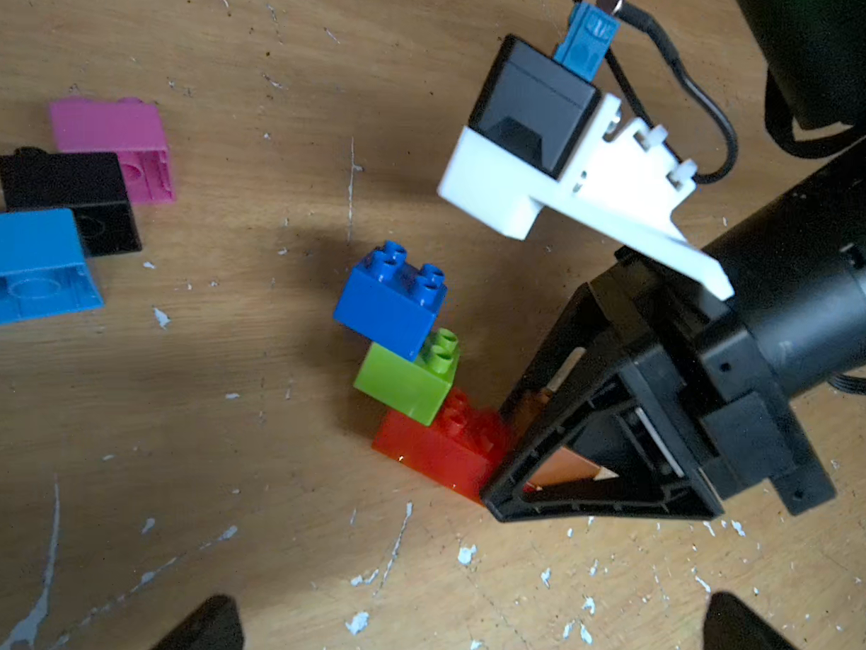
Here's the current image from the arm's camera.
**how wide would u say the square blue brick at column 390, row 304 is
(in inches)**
1.2 inches

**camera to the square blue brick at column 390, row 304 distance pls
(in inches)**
6.1 inches

